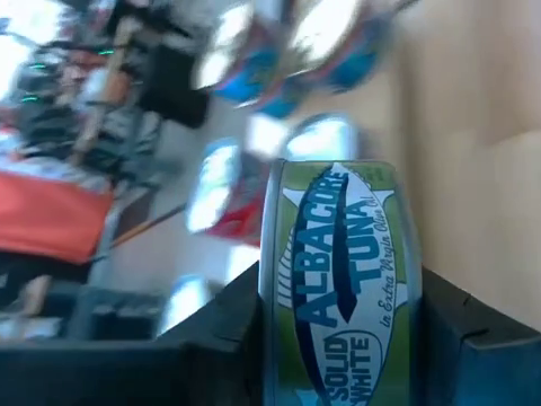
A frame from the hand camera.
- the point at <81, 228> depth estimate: 163 inches
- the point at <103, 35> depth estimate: 146 inches
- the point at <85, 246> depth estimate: 162 inches
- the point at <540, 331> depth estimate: 7 inches
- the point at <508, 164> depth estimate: 9 inches
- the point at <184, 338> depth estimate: 2 inches
